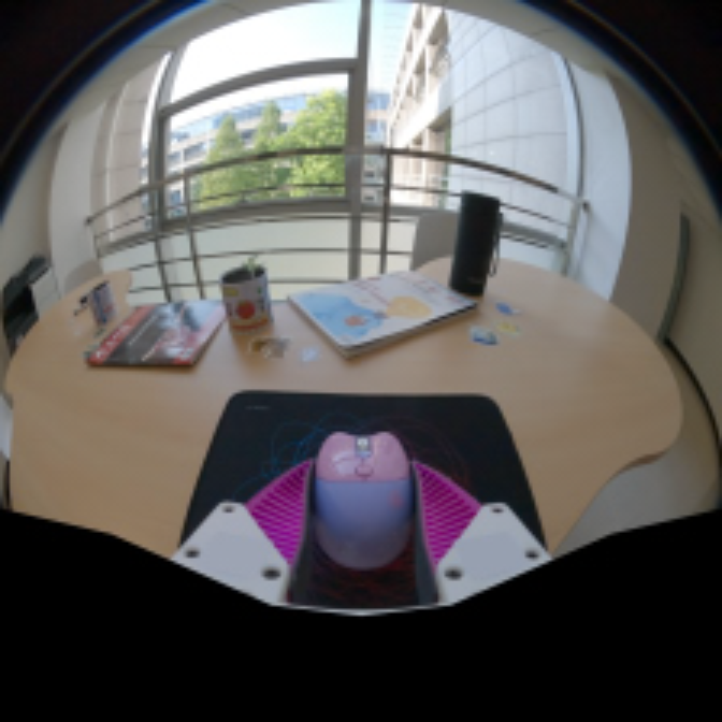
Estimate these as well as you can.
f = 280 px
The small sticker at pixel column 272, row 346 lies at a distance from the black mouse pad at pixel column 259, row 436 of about 15.7 centimeters.
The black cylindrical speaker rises 19.7 centimeters from the table.
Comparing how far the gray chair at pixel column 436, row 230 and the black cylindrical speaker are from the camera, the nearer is the black cylindrical speaker.
